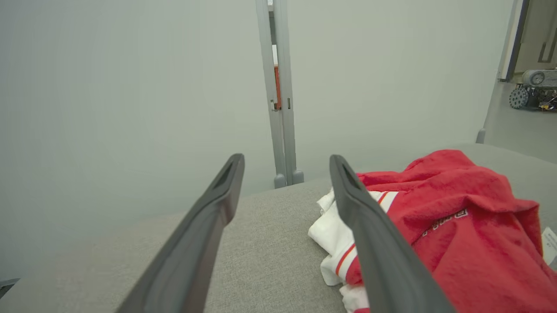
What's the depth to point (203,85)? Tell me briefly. 57.5 cm.
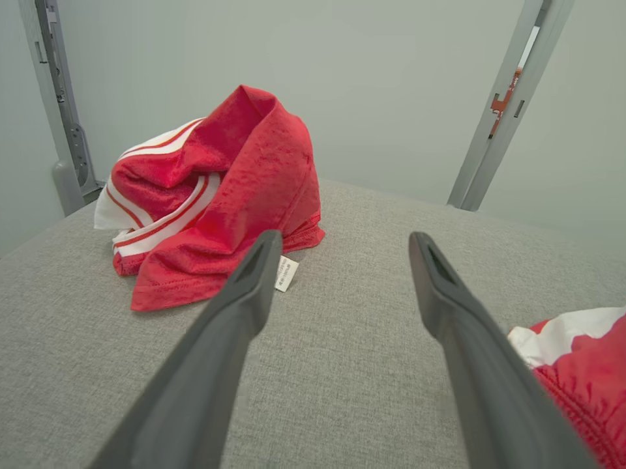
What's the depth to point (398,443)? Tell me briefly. 18.1 cm.
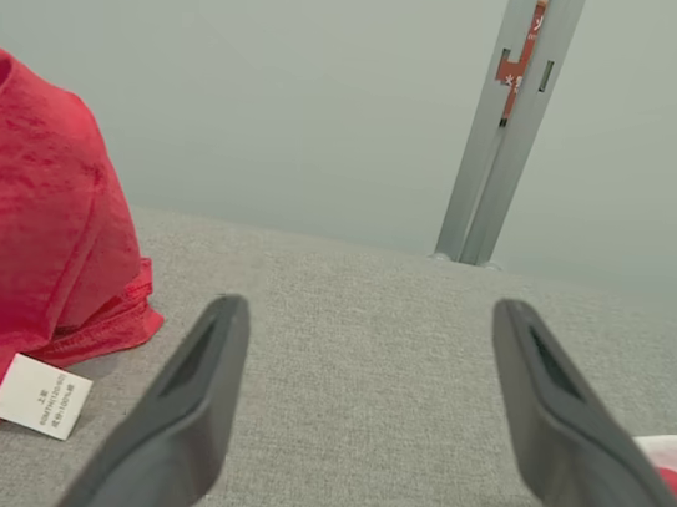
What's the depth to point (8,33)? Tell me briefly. 67.2 cm.
